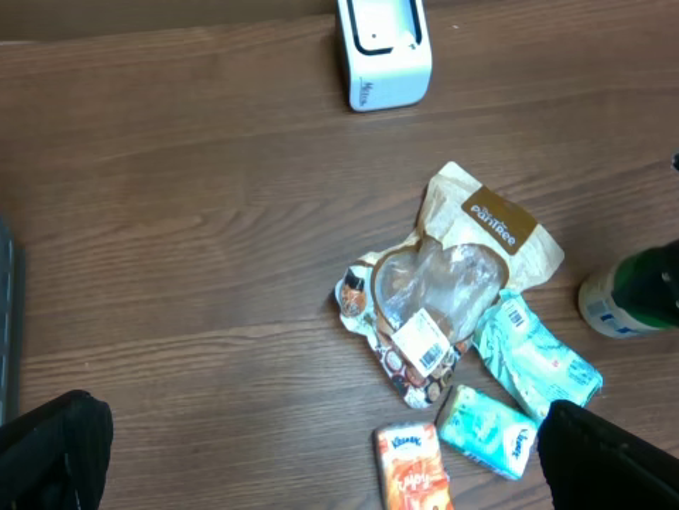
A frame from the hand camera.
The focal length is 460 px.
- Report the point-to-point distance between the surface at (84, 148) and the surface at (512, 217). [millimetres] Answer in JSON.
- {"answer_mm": 460}
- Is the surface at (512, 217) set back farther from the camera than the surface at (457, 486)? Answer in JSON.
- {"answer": true}
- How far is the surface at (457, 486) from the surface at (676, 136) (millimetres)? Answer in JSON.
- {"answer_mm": 467}
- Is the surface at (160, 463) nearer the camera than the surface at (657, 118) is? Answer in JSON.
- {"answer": true}
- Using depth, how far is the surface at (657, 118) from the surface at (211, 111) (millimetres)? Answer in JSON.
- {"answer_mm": 520}
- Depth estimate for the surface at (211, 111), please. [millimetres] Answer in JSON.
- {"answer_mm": 514}
